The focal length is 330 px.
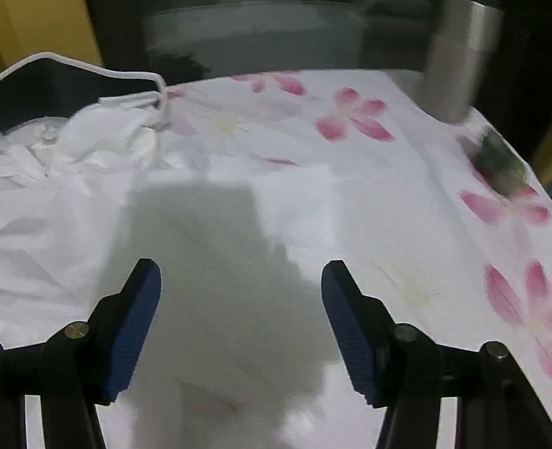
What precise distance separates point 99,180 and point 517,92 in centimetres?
82.5

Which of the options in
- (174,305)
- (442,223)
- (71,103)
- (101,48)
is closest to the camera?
(174,305)

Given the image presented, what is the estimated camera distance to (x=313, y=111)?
13.91 inches

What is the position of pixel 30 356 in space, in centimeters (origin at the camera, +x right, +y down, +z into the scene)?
(-6.1, 3.7, 6.3)

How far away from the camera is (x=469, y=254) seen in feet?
0.752

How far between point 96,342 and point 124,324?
10 mm

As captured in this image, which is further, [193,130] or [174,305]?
[193,130]

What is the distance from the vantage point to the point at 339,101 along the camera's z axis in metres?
0.365

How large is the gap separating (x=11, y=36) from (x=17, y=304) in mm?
370

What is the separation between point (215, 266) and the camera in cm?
22.6

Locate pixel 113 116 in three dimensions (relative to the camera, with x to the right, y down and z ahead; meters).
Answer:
(-0.154, -0.101, 0.276)

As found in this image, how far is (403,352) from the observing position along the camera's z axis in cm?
7.4

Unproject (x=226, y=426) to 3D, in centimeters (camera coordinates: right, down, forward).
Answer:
(-2.4, 11.3, 15.8)

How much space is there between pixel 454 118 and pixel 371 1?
1.375ft

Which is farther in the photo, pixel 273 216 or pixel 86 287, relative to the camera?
pixel 273 216

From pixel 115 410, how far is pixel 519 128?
0.889 metres

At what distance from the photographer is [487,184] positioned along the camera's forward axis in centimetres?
27.5

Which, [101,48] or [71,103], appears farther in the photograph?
[101,48]

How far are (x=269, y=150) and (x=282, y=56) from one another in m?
0.377

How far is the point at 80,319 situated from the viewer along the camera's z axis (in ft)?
0.618

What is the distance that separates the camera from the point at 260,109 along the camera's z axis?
35.7 centimetres

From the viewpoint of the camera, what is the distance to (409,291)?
0.698ft

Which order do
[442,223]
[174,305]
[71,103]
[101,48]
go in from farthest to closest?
[101,48]
[71,103]
[442,223]
[174,305]
